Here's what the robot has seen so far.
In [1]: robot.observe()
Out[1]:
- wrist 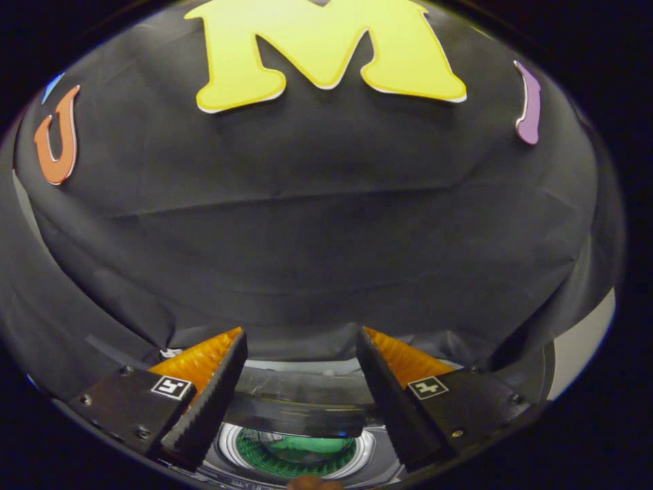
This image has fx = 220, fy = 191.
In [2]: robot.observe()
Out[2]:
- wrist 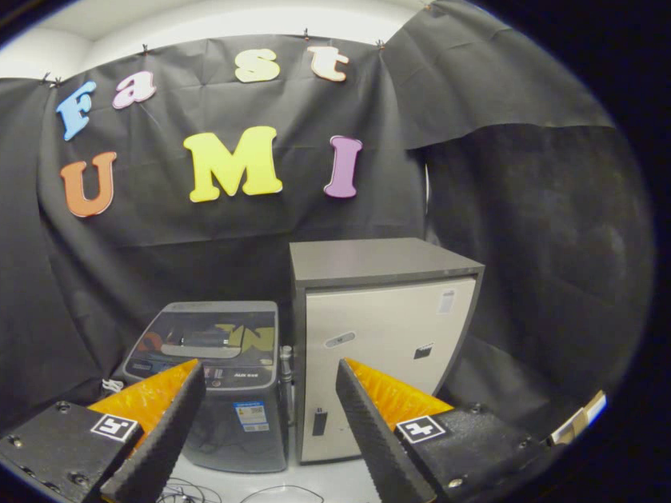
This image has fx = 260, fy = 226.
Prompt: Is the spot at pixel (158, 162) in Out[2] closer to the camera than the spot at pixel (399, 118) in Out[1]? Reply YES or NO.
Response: NO.

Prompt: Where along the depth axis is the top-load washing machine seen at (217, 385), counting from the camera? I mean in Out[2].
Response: 424 mm.

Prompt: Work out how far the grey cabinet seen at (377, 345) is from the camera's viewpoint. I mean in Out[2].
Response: 461 mm.

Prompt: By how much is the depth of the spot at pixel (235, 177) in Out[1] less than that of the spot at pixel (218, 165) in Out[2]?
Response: 548 mm.

